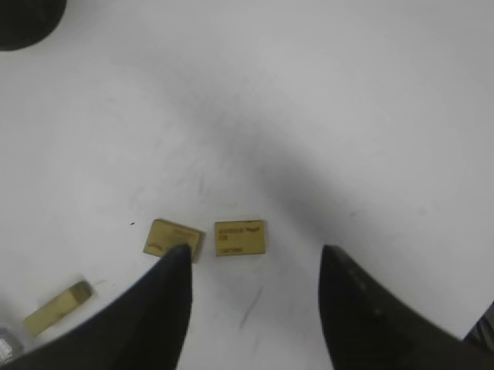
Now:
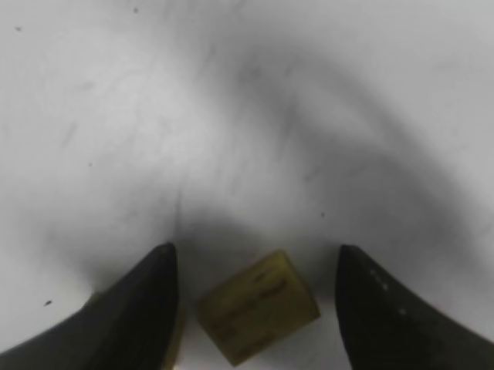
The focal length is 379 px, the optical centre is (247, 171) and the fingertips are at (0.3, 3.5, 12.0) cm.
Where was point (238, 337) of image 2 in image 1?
[227, 242]
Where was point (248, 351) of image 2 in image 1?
[227, 251]
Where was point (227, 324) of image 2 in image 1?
[225, 233]
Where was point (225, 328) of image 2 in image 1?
[223, 235]
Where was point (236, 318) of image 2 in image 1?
[230, 233]
